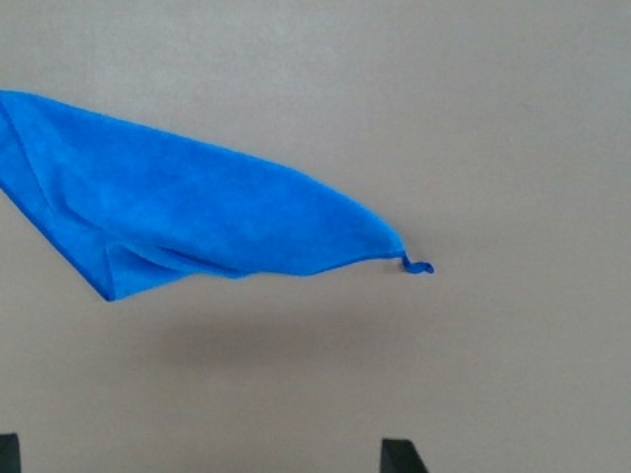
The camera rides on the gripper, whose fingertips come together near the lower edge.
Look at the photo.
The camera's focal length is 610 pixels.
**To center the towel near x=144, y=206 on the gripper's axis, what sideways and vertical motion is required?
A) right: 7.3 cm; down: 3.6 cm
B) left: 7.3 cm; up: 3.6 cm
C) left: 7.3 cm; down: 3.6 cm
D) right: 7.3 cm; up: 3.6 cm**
B)

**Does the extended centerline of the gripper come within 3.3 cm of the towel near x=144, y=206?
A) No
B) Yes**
A)

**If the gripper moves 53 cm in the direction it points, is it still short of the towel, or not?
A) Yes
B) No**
B)

